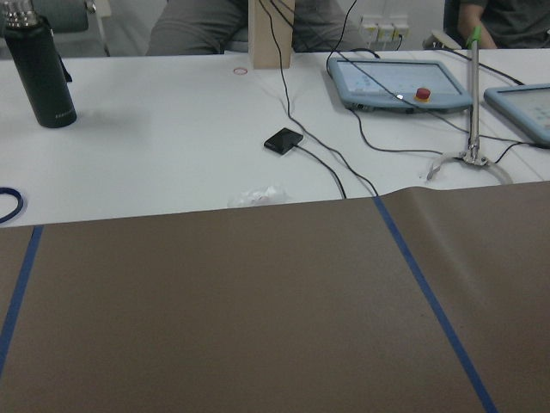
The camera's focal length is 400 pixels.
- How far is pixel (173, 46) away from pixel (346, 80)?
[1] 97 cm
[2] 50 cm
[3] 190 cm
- [2]
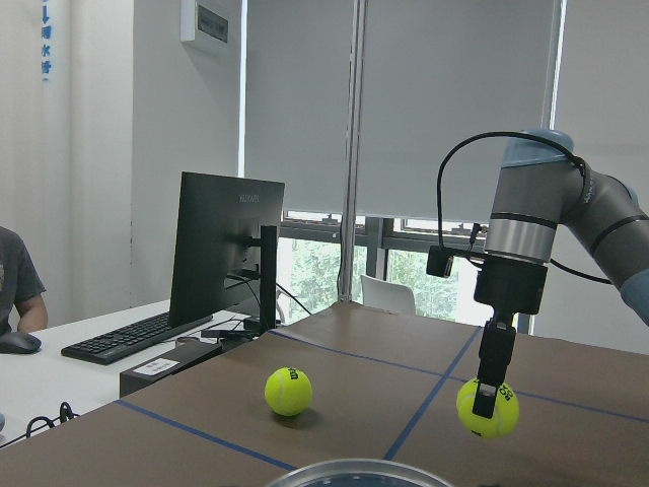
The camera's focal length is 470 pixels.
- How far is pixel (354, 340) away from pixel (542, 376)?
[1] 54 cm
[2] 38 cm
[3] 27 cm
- [2]
